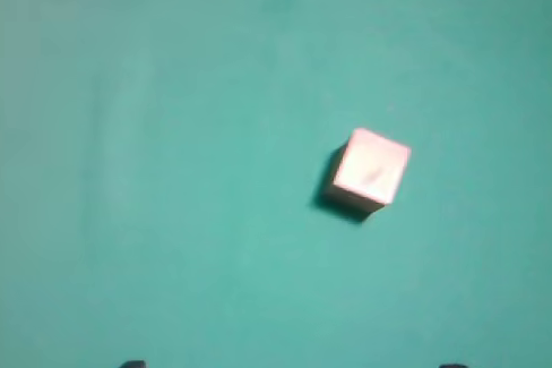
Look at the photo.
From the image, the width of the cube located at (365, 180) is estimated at 0.03 m.
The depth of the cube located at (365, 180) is 0.28 m.
